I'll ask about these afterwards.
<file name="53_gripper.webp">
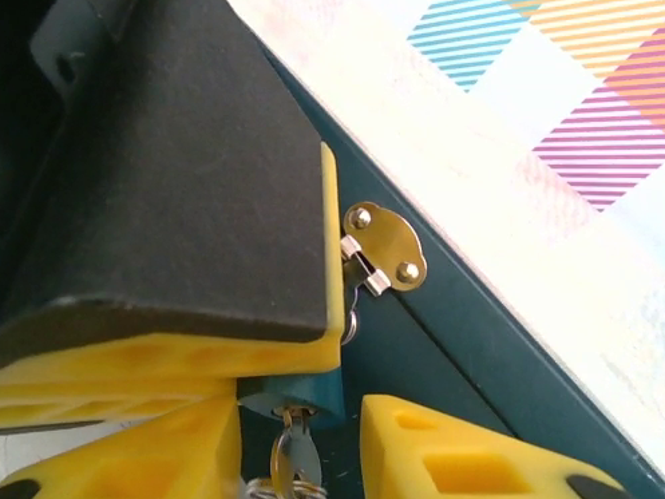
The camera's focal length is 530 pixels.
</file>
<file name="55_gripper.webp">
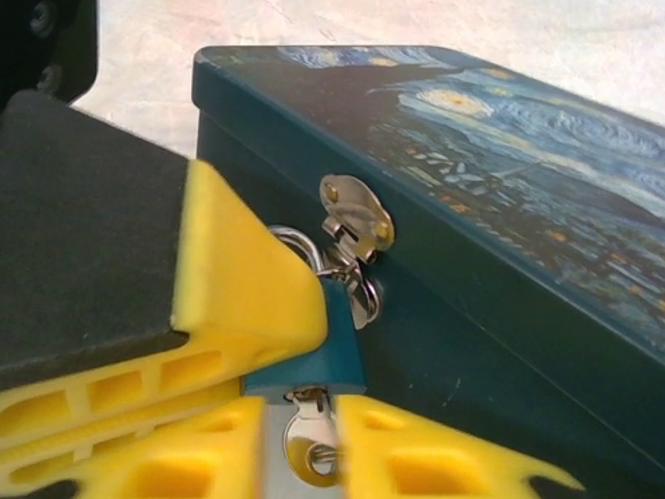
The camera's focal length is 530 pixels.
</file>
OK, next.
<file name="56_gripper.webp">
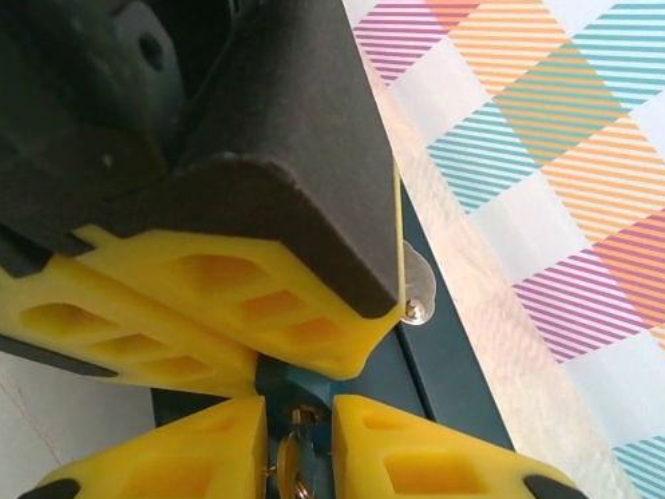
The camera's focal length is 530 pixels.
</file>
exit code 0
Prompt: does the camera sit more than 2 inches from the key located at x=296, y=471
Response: Yes

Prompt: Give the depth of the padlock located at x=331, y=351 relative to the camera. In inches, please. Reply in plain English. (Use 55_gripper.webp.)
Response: The depth at the padlock located at x=331, y=351 is 4.0 inches.

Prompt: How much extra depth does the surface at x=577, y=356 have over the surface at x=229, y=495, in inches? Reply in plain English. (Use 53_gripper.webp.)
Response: From the camera, the surface at x=577, y=356 is more distant than the surface at x=229, y=495 by 10.4 inches.

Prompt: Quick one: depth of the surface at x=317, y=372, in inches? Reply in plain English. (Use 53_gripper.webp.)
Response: The camera sees the surface at x=317, y=372 at a depth of 3.7 inches.

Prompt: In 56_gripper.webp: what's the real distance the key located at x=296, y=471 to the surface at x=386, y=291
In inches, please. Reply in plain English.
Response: The vector from the key located at x=296, y=471 to the surface at x=386, y=291 has a length of 1.6 inches.

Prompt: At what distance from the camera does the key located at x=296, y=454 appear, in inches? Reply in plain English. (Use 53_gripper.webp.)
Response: The key located at x=296, y=454 appears at a camera distance of 3.7 inches.

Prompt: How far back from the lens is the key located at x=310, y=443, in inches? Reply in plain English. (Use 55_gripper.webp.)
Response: Seen from the camera, the key located at x=310, y=443 lies at a depth of 3.7 inches.

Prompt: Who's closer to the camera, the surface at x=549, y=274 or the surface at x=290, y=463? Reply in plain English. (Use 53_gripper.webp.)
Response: Weighing the surface at x=549, y=274 against the surface at x=290, y=463 for camera distance, the nearer is the surface at x=290, y=463.

